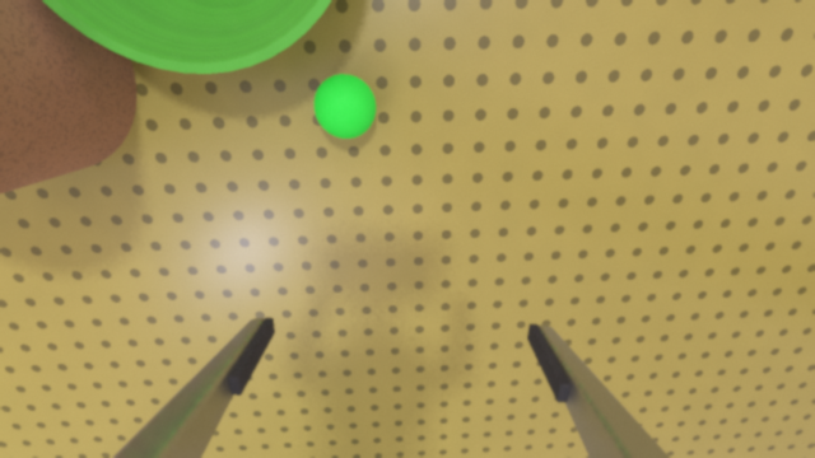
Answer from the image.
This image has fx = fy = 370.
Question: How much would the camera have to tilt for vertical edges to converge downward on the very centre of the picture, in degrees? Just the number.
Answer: 23

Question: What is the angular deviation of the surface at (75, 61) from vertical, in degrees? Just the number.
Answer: 0

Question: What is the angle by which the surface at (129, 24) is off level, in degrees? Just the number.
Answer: 54

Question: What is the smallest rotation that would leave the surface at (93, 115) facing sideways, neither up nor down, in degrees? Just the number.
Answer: 0

